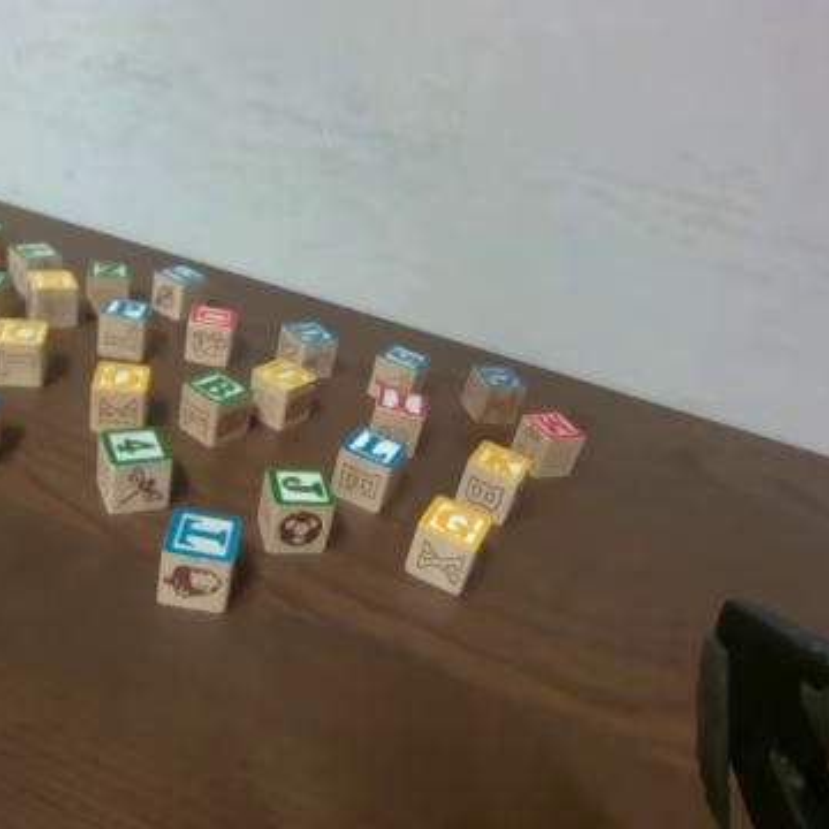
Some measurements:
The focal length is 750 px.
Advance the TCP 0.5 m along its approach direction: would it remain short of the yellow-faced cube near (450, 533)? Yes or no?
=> No
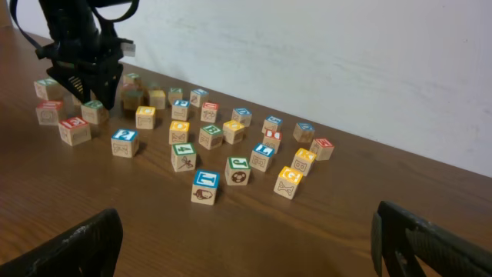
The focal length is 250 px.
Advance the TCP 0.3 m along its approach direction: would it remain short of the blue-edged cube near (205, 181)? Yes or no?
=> No
